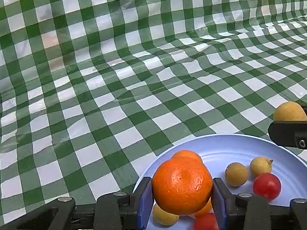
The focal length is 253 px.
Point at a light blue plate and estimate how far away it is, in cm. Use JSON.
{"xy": [299, 167], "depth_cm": 26.7}
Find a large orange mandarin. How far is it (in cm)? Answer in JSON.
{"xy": [182, 187], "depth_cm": 13.8}
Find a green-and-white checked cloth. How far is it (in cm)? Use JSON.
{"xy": [156, 48], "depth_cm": 57.1}
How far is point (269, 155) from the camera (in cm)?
29.6
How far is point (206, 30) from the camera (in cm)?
63.9
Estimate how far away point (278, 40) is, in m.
0.630
